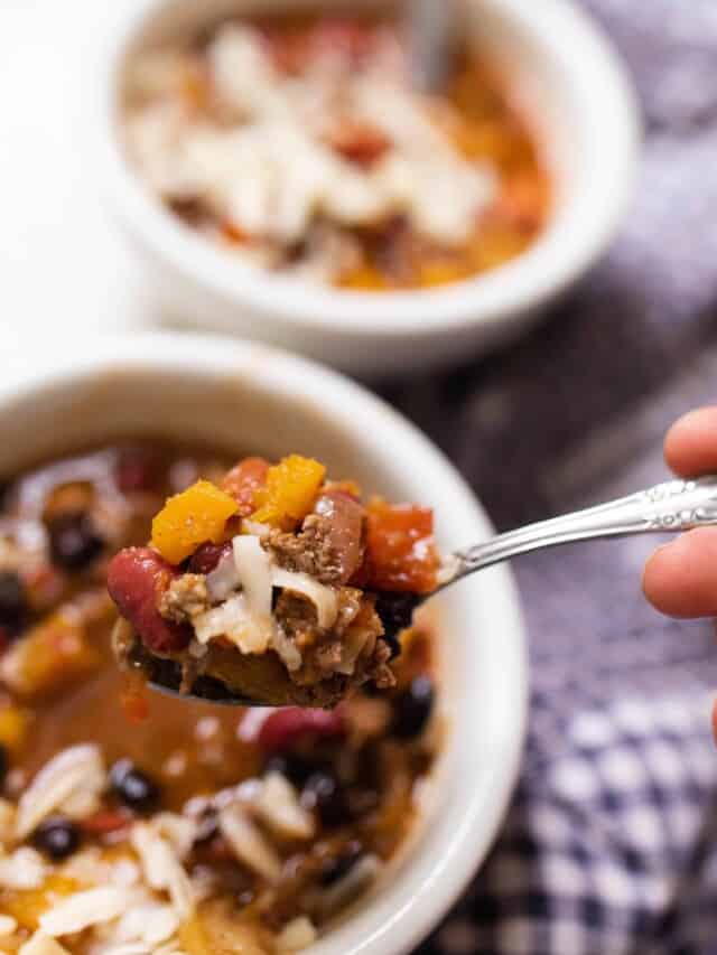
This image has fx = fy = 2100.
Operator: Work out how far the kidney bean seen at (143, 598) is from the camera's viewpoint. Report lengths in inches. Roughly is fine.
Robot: Approx. 12 inches
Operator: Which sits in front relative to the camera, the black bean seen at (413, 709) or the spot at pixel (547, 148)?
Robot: The black bean seen at (413, 709)
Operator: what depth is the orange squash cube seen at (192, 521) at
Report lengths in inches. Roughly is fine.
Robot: Approx. 12 inches
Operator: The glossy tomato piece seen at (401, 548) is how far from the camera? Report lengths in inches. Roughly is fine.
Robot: Approx. 12 inches
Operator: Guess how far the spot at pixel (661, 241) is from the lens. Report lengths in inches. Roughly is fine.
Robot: Approx. 18 inches
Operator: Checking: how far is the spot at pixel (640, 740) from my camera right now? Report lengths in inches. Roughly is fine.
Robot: Approx. 15 inches
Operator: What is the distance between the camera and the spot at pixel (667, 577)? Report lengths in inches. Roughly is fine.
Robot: Approx. 12 inches
